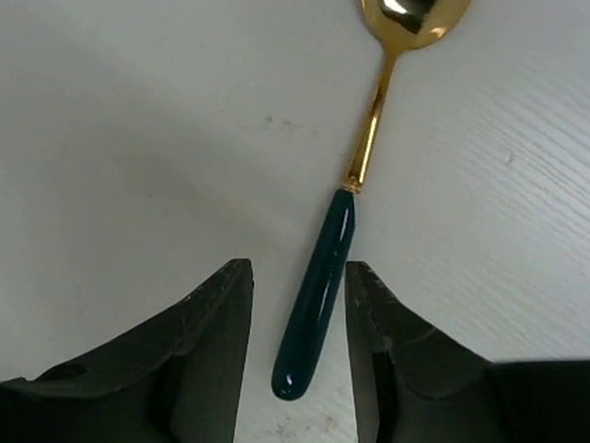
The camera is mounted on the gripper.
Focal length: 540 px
The vector from the spoon at column 379, row 109 to the spot at column 79, row 24 has a length of 121 millimetres.
The Euclidean distance from the spot at column 383, row 411 to the spot at column 31, row 189 measures 191 millimetres.
The range from the camera to the spot at column 79, row 24 is 214 millimetres.
The distance between the camera and the spoon at column 379, row 109 comes out to 200 millimetres.
